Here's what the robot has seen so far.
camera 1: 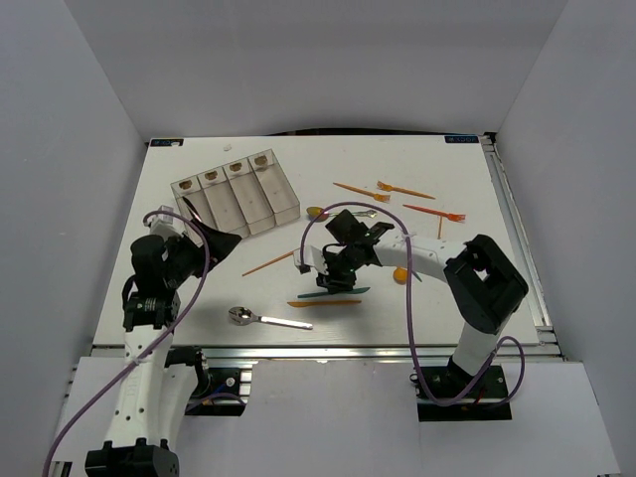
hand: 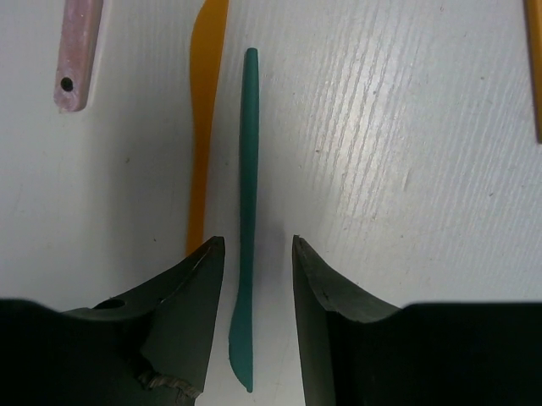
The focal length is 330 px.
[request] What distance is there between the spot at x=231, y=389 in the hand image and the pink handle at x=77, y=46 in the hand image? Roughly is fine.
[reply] About 20 centimeters.
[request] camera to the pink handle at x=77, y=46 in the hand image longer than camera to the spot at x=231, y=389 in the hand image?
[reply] no
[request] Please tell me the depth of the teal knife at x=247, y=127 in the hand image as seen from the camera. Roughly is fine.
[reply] Roughly 16 centimeters from the viewpoint.
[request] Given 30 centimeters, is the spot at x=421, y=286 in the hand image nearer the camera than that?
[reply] yes
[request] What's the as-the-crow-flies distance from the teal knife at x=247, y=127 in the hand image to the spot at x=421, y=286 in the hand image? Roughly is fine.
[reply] roughly 13 centimeters
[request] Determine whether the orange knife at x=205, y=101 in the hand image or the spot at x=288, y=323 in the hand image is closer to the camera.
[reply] The orange knife at x=205, y=101 in the hand image is the nearer one.
